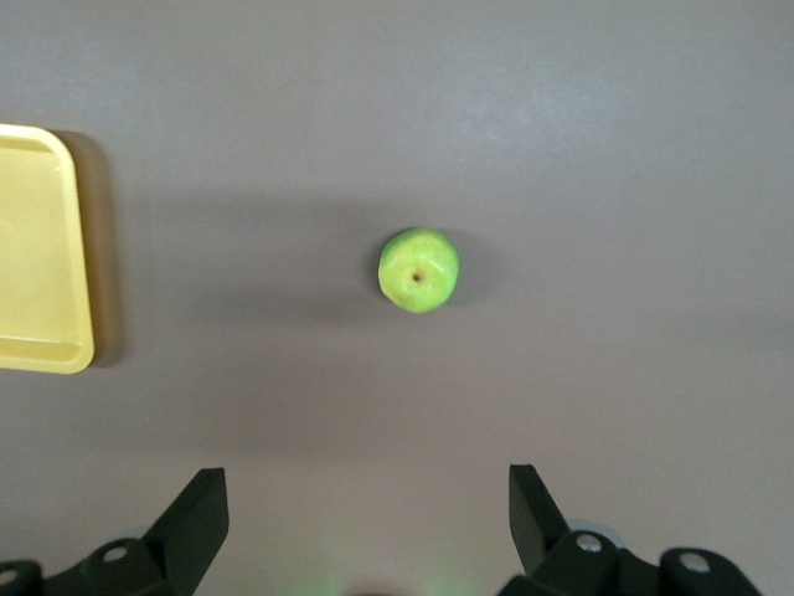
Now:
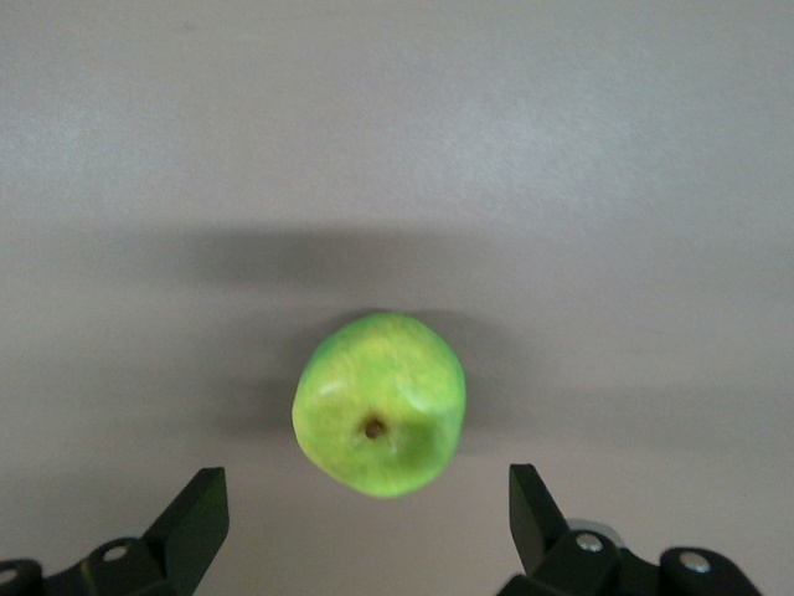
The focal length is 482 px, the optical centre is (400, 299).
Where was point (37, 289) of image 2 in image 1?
[232, 214]
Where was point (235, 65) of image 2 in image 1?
[347, 99]
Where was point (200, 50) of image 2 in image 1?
[329, 91]
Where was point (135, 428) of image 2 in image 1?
[281, 291]
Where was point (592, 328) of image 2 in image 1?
[524, 238]
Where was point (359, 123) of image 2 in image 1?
[409, 131]
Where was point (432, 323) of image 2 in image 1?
[443, 235]
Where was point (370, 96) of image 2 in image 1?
[416, 117]
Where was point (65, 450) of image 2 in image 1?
[240, 303]
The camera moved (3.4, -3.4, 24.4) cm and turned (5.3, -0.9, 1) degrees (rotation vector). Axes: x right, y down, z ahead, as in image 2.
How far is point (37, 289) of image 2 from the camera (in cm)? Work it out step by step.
In image 1: (232, 214)
Lens distortion: small
With the camera's turn undone = (232, 214) rotated by (-5.3, 0.9, -1) degrees = (241, 263)
Shift in x = 241 − 37 = 204 px
Pixels from centre = 241 − 400 = -159 px
Depth = (focal length × move right − pixels from centre × move ahead) / shift = (482 × 3.4 − (-159) × 24.4) / 204 = (1638.8 − (-3879.6)) / 204 = 5518.4 / 204 = 27.1 cm
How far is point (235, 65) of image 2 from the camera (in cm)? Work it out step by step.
In image 1: (347, 99)
Lens distortion: small
With the camera's turn undone = (347, 99) rotated by (-5.3, 0.9, -1) degrees = (353, 151)
Shift in x = 353 − 235 = 118 px
Pixels from centre = 353 − 400 = -47 px
Depth = (focal length × move right − pixels from centre × move ahead) / shift = (482 × 3.4 − (-47) × 24.4) / 118 = (1638.8 − (-1146.8)) / 118 = 2785.6 / 118 = 23.6 cm
